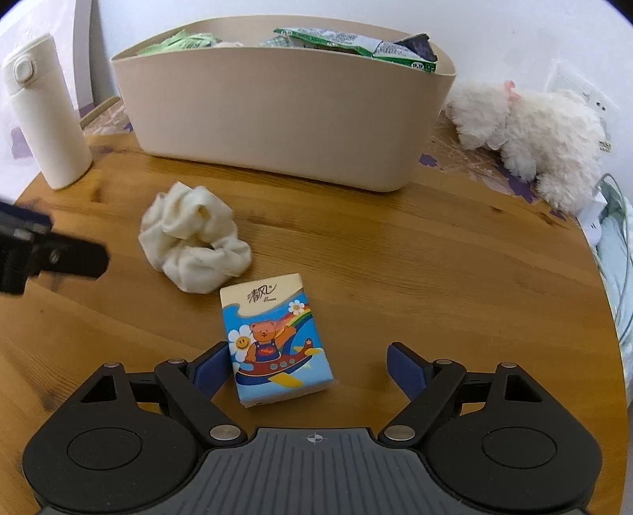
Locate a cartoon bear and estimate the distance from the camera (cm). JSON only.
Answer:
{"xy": [273, 341], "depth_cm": 12.7}

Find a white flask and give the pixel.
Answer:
[46,115]

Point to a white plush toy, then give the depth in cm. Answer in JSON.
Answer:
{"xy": [530, 135], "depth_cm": 24.3}

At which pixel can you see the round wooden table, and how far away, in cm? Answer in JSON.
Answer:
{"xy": [396, 277], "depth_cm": 19.4}

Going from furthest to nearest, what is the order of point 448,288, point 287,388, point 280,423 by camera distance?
point 448,288
point 280,423
point 287,388

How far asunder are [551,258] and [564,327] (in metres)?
0.075

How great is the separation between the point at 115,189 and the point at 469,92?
1.358 feet

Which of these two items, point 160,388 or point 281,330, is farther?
point 281,330

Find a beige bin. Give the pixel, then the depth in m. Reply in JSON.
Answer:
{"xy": [285, 115], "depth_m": 0.180}

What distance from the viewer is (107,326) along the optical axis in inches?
6.23

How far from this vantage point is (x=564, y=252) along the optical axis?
0.225 meters

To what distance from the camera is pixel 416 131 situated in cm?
17.6

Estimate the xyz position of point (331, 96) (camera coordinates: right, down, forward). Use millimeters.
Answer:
(12, -115, 161)

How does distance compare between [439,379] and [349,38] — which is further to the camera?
[349,38]

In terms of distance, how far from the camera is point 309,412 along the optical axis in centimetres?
14.5

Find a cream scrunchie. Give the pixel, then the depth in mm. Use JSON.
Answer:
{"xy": [195, 243], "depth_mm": 166}

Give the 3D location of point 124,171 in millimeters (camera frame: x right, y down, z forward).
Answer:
(-194, -110, 245)

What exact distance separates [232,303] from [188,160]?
0.615ft

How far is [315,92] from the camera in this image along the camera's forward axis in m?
0.160

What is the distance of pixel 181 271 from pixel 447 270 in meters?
0.179

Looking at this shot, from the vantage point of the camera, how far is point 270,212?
0.720 ft

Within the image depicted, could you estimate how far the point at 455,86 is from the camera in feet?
0.966

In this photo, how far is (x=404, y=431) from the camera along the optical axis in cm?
5.8
